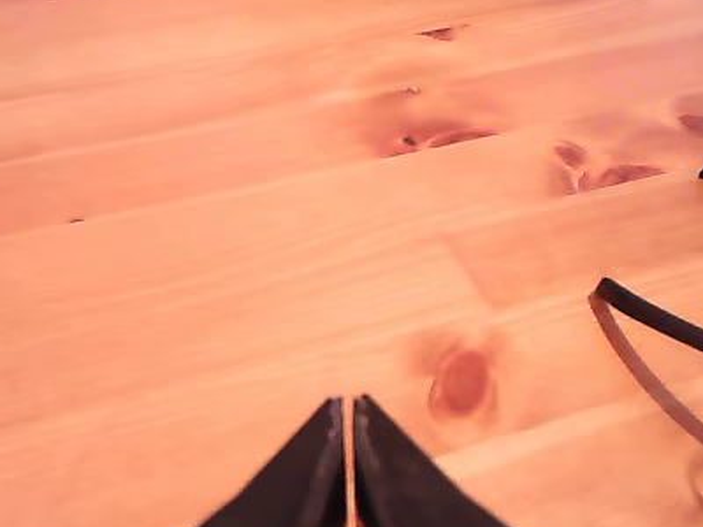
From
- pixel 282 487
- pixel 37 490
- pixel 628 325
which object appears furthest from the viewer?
pixel 628 325

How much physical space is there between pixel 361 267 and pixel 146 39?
0.19 meters

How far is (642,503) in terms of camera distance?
23.2 centimetres

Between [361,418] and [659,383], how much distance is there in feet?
0.56

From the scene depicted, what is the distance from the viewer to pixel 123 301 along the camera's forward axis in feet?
0.92

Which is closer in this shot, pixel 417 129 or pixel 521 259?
pixel 521 259

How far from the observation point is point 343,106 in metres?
0.37

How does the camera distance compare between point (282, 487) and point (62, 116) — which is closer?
point (282, 487)

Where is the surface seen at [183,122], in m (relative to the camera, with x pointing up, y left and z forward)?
(0.064, 0.076, 0.356)

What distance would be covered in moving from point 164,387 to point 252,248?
0.07 meters

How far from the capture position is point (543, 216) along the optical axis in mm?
317

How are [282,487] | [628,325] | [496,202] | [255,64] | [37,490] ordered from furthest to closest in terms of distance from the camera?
[255,64]
[496,202]
[628,325]
[37,490]
[282,487]

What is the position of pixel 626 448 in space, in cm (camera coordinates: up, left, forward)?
(-5.6, -8.3, 24.5)

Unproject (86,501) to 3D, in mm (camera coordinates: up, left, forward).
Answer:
(-68, 75, 226)

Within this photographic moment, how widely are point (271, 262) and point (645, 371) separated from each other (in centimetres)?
13.4

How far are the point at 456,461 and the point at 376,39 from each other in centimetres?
24.5

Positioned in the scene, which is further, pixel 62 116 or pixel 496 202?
pixel 62 116

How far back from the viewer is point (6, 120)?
352mm

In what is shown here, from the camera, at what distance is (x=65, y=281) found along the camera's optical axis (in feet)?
0.93

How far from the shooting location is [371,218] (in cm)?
31.3

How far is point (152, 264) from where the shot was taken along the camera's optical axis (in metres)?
0.29

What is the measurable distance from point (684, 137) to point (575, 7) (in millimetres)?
120

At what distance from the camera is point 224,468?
0.23 metres
